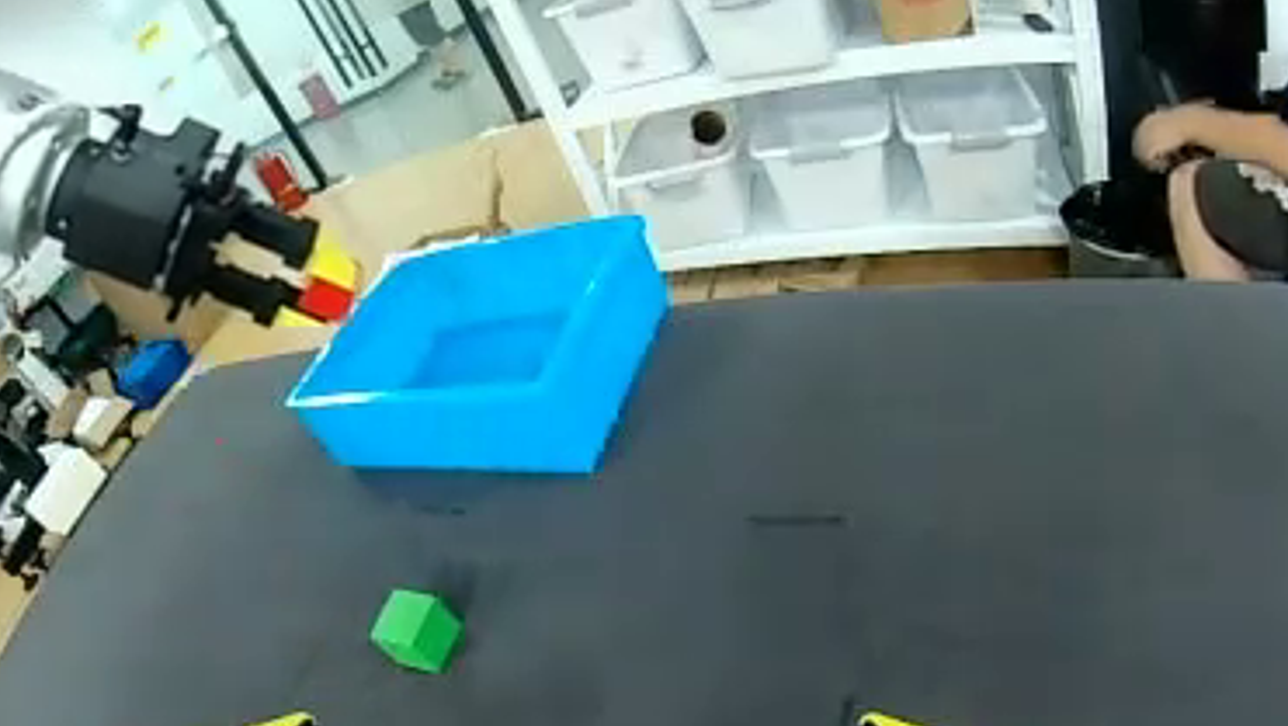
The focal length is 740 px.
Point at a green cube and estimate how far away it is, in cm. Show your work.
Location: (411, 630)
Edges: (378, 609), (456, 648)
Size in pixels = sqrt((456 - 378)^2 + (648 - 609)^2) = 87 px
Physical size ≈ 4.5 cm
Depth = focal length * physical size / size in pixels = 740 * 4.5 / 87 = 38.3 cm
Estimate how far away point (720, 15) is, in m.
1.13
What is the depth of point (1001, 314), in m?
0.38
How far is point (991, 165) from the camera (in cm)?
121.9
